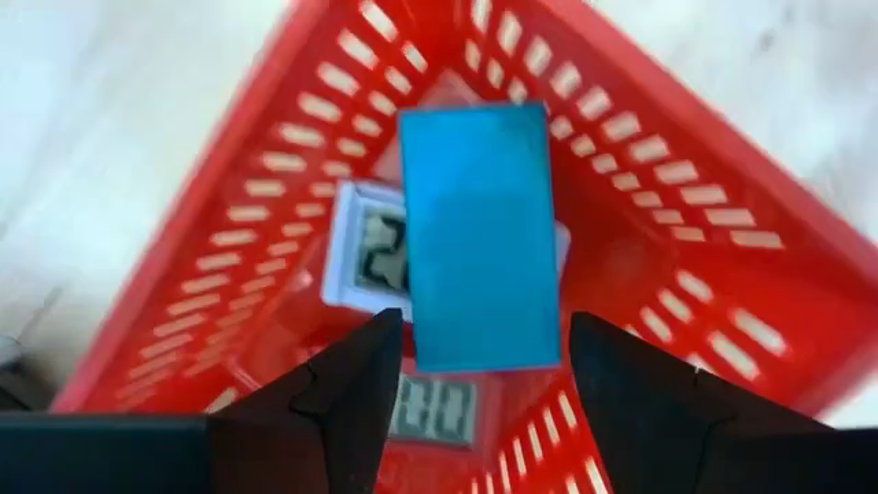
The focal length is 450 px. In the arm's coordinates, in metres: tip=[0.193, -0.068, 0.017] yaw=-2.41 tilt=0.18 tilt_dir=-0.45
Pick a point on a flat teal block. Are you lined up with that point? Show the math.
Flat teal block: pixel (479, 235)
Where the gripper would land: (484, 329)
Error right in the image ≈ -0.001 m
Error up in the image ≈ 0.024 m
Image right, in the arm's axes = (cos(yaw), sin(yaw)) = (cos(-2.41), sin(-2.41)) = (-0.744, -0.668)
Image up, in the arm's axes = (-sin(yaw), cos(yaw)) = (0.668, -0.744)
Move = error right × image right + error up × image up = -0.001 × (-0.744, -0.668) + 0.024 × (0.668, -0.744) = (0.017, -0.017) m
Target = tip + move = (0.193, -0.068) + (0.017, -0.017) = (0.210, -0.085) m
Length of the move = √(0.017² + (-0.017)²) = 0.024 m
Lined up (within 0.02 m)? 0.024 ≥ 0.02, so no
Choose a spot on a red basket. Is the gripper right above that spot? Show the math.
Red basket: pixel (659, 179)
Where the gripper would land: (484, 329)
Error right in the image ≈ 0.037 m
Error up in the image ≈ 0.037 m
Image right, in the arm's axes = (cos(yaw), sin(yaw)) = (cos(-2.41), sin(-2.41)) = (-0.744, -0.668)
Image up, in the arm's axes = (-sin(yaw), cos(yaw)) = (0.668, -0.744)
Move = error right × image right + error up × image up = 0.037 × (-0.744, -0.668) + 0.037 × (0.668, -0.744) = (-0.003, -0.052) m
Target = tip + move = (0.193, -0.068) + (-0.003, -0.052) = (0.190, -0.120) m
Length of the move = √((-0.003)² + (-0.052)²) = 0.052 m
Lined up (within 0.02 m)? 0.052 ≥ 0.02, so no
